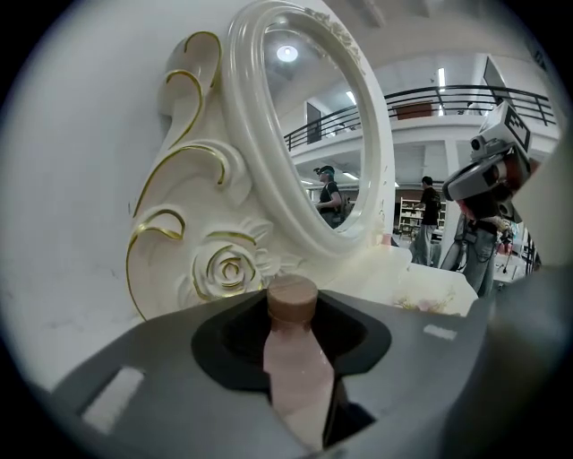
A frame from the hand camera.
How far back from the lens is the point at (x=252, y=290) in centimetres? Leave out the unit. 11.1
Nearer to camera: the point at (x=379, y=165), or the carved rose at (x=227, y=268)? carved rose at (x=227, y=268)
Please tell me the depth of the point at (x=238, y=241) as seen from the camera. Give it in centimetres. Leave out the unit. 11.1
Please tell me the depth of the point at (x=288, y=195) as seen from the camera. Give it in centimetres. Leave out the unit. 13.7
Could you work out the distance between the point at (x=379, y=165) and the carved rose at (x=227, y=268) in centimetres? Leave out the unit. 51.3
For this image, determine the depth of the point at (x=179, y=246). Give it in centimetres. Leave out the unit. 8.7
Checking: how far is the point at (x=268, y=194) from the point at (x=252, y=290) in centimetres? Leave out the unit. 8.8
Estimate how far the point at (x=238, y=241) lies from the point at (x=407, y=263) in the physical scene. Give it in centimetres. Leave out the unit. 55.9
